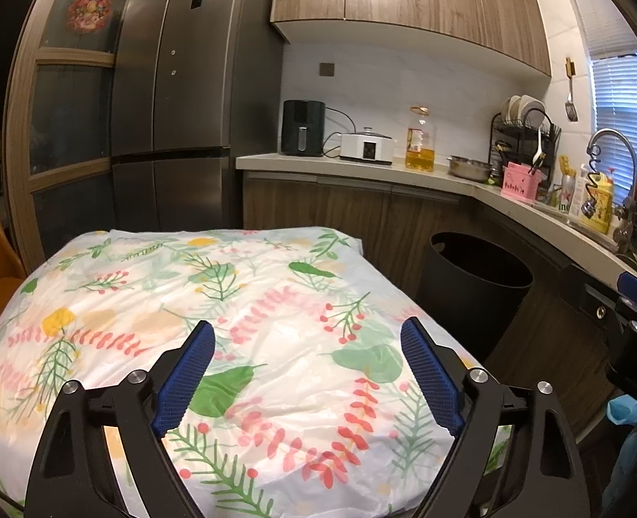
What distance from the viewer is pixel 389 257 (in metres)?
1.102

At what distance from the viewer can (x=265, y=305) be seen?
1.179 feet

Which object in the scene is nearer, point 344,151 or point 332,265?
point 332,265

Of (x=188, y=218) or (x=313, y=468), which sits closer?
(x=313, y=468)

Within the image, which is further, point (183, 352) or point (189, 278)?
point (189, 278)

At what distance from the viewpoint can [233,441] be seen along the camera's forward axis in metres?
0.182

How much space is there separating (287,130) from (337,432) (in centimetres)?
131.0

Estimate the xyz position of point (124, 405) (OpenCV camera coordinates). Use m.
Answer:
(-0.054, 0.042, 0.050)

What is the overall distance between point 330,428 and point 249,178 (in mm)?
1029

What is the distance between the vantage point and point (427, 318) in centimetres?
38.3

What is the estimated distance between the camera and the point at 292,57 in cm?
126.6

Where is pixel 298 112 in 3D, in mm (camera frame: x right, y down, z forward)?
(-98, -744, 1191)

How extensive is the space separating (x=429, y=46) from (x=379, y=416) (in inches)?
64.30

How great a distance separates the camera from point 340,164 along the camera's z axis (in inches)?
38.06

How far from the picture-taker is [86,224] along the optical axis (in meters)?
0.952

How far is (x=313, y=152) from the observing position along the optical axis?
1.267 m

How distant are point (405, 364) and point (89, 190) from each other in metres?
1.490
